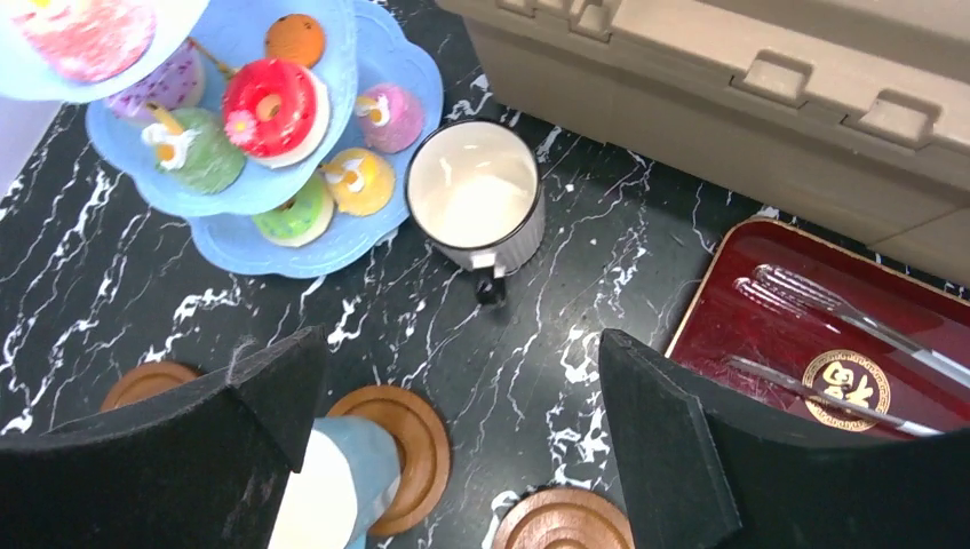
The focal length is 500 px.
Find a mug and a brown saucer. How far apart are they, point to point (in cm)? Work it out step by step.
Mug: pixel (472, 191), depth ~ 31.5 cm
Brown saucer: pixel (389, 405), depth ~ 38.4 cm
Gap in the image plane ~ 16.7 cm
Depth gap = 38.4 - 31.5 = 6.9 cm
Distance = sqrt(gap in the image plane**2 + depth gap**2) = sqrt(16.7**2 + 6.9**2) = 18.1 cm
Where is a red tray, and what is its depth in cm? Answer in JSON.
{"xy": [810, 345], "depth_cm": 34.8}
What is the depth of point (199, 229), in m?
0.42
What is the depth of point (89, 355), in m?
0.44
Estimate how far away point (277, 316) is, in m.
0.42
